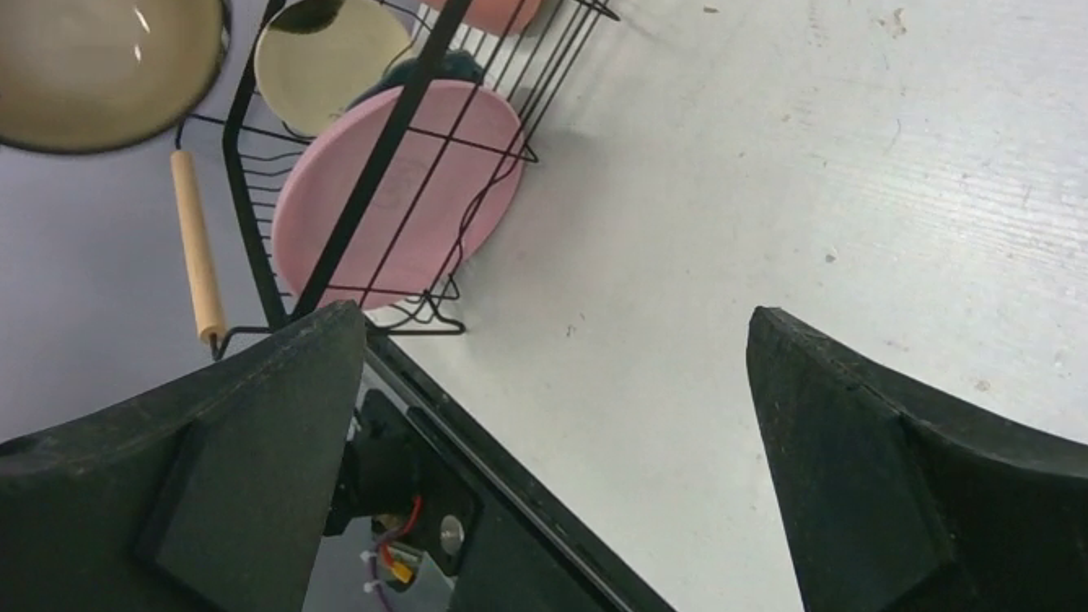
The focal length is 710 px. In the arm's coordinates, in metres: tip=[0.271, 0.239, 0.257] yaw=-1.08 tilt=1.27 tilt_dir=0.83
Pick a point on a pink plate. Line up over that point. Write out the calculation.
Pink plate: at (321, 181)
Where the gripper would land: (968, 360)
Offset right in the image ≈ -0.293 m
Offset up in the image ≈ 0.114 m
Image right, in the arm's axes = (cos(yaw), sin(yaw)) = (cos(-1.08), sin(-1.08)) = (0.471, -0.882)
Image up, in the arm's axes = (-sin(yaw), cos(yaw)) = (0.882, 0.471)
Move = offset right × image right + offset up × image up = -0.293 × (0.471, -0.882) + 0.114 × (0.882, 0.471) = (-0.037, 0.312) m
New position = tip + move = (0.271, 0.239) + (-0.037, 0.312) = (0.234, 0.551) m
Length of the move = √((-0.037)² + 0.312²) = 0.314 m
Already lined up (within 0.02 m)? 0.314 ≥ 0.02, so no
